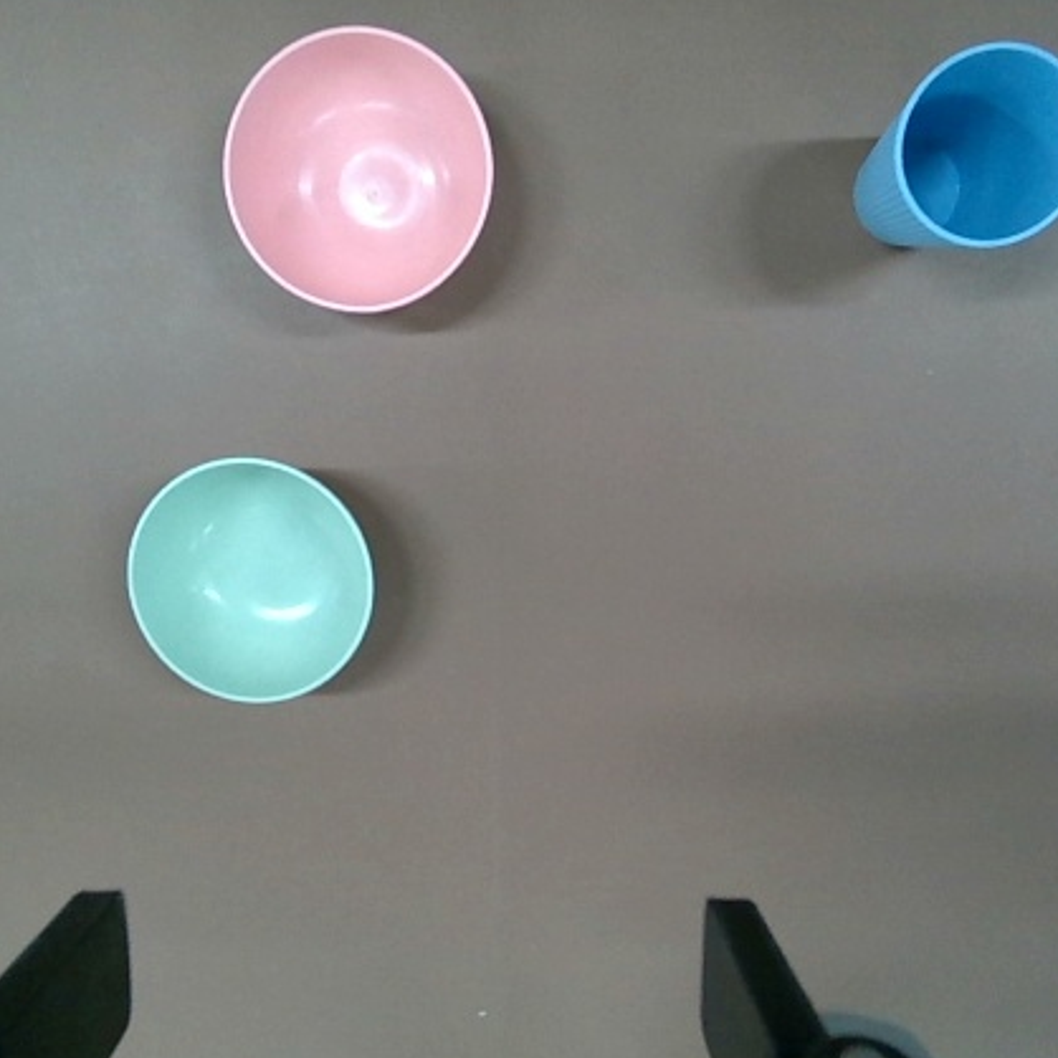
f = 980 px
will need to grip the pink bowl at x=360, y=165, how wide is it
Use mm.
137 mm
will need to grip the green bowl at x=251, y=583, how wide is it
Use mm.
138 mm
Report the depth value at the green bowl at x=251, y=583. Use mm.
583 mm
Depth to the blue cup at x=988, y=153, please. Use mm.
482 mm
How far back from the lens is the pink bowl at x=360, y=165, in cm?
52.4 cm
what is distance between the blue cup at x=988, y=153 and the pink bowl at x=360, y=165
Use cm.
32.0 cm
